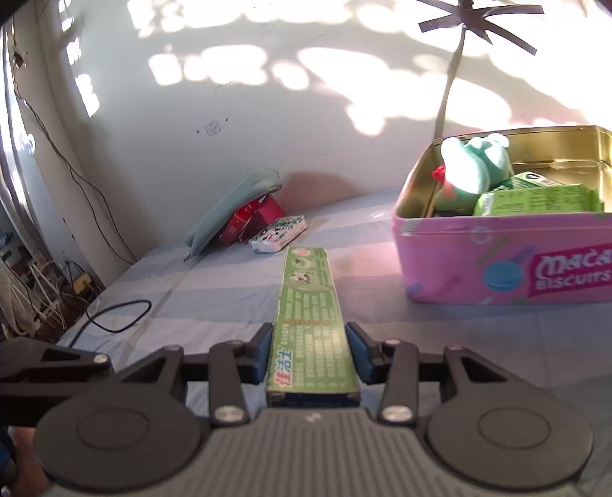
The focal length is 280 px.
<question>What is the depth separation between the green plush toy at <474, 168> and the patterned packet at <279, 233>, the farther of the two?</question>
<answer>5.9 inches more distance.</answer>
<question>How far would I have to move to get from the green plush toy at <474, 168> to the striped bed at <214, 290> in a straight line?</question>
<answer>Approximately 13.7 inches.</answer>
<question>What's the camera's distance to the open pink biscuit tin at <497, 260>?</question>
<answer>It's 6.1 inches away.</answer>
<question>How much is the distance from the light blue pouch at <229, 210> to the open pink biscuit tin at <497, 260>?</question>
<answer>The distance is about 14.9 inches.</answer>
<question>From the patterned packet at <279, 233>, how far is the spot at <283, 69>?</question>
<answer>Looks like 11.0 inches.</answer>
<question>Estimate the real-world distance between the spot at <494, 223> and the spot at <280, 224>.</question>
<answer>Estimated: 12.7 inches.</answer>
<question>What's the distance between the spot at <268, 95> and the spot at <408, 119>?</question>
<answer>~9.4 inches</answer>
